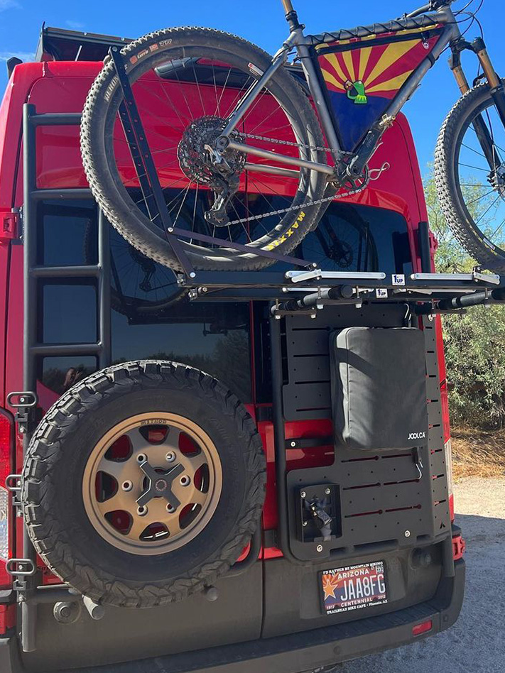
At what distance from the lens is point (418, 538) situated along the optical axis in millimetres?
3054

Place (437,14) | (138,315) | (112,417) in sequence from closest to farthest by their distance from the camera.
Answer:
(112,417), (138,315), (437,14)

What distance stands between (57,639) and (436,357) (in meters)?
2.14

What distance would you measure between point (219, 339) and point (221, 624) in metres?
1.20

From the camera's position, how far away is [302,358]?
9.58 ft

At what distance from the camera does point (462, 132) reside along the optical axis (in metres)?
3.70

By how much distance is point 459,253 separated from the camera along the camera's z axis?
9.78 m

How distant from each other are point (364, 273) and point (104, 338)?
1.07 m

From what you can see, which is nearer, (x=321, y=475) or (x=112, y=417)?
(x=112, y=417)

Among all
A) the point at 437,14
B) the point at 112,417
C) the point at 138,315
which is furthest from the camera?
the point at 437,14

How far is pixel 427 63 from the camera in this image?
140 inches

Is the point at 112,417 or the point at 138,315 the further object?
the point at 138,315

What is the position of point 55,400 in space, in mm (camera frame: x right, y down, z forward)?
(-767, 249, 2532)

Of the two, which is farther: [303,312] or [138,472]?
[303,312]

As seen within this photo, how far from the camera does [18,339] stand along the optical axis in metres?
2.53

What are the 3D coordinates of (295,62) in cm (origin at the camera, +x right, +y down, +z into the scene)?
(22, -142, 331)

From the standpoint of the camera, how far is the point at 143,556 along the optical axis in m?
2.36

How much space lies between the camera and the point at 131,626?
258cm

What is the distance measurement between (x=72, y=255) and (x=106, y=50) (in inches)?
65.5

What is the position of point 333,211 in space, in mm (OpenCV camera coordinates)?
(414, -637, 3266)

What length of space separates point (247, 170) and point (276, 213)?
0.80 ft

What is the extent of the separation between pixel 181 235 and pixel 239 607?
1.59m

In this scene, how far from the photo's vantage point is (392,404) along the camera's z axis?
277 cm
